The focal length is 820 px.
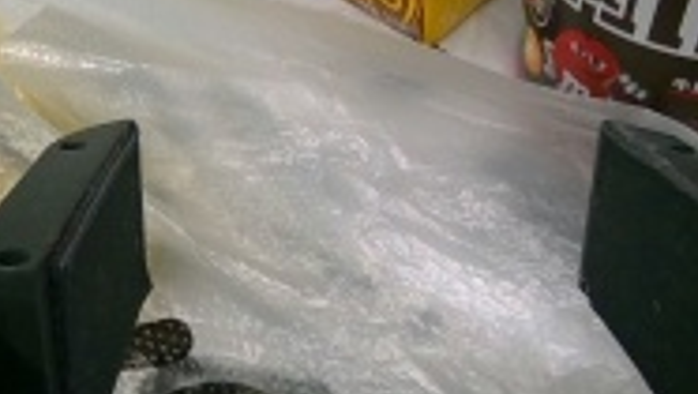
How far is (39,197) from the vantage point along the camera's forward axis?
0.260 ft

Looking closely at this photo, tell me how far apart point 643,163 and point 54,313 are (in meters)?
0.064

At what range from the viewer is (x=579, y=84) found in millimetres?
158

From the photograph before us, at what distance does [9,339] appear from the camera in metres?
0.068

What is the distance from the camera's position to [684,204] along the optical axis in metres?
0.085

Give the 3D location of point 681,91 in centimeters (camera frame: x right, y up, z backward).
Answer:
(5.8, 1.9, -14.6)

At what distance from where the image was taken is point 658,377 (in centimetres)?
9.1

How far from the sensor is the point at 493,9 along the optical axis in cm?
19.9

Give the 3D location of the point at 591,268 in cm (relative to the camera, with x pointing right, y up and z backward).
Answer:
(3.1, -0.9, -10.7)

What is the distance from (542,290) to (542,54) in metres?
0.060

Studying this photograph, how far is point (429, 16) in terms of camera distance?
18.7 cm

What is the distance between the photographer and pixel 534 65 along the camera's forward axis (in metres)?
0.169

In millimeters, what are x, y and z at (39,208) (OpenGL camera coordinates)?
(-30, -1, -77)

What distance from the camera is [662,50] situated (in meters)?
0.141
